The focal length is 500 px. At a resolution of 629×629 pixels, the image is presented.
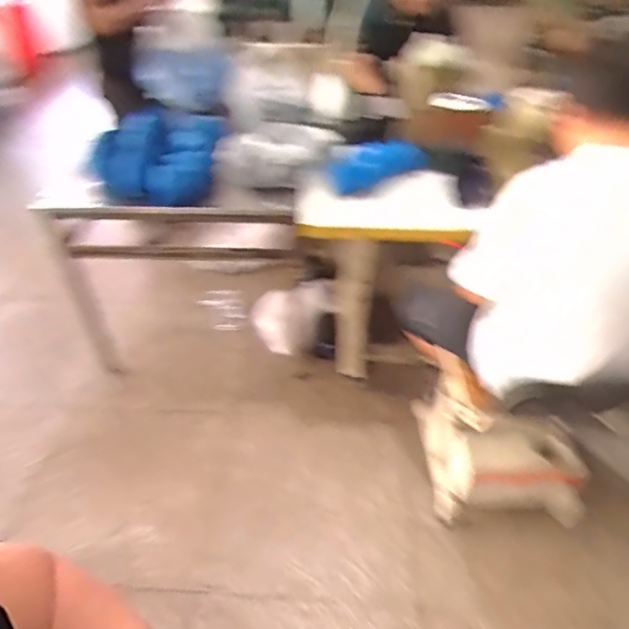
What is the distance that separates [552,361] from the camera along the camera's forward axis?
3.652 ft

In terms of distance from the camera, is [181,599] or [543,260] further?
[181,599]

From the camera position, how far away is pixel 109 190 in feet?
5.550

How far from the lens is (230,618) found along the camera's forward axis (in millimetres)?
1354

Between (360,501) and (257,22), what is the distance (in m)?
2.265

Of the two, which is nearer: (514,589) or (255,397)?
(514,589)

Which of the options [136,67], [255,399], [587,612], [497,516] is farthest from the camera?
[136,67]

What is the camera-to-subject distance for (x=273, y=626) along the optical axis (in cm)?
133.0

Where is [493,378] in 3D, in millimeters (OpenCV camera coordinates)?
(443, 157, 1226)

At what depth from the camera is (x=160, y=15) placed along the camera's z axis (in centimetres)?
206.2

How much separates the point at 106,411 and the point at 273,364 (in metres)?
0.662

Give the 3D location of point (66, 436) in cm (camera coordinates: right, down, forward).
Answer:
(-90.3, 44.5, 181.0)

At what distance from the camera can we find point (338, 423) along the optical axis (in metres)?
1.834

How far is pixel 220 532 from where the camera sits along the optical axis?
156.6cm

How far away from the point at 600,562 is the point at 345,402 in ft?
2.994

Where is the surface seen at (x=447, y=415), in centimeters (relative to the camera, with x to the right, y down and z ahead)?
(40.5, 30.8, 151.4)

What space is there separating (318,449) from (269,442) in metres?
0.174

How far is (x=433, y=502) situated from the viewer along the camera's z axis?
1.487 m

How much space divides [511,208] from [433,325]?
1.384ft

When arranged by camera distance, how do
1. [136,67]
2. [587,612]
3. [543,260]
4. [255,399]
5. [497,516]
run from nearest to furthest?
[543,260] < [587,612] < [497,516] < [255,399] < [136,67]

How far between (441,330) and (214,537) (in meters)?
0.952

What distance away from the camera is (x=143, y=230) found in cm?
220.3

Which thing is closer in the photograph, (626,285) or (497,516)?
(626,285)
